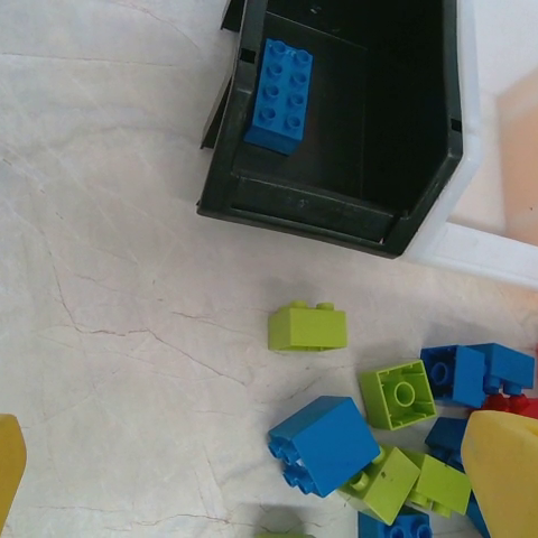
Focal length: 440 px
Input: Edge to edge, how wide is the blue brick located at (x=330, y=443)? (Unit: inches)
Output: Just about 2.0 in.
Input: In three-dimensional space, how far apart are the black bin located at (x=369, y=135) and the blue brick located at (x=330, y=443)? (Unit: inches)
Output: My estimate is 7.8 in.
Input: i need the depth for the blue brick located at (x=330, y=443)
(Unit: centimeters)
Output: 21.2 cm.
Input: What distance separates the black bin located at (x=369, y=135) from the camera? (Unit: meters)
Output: About 0.293 m.
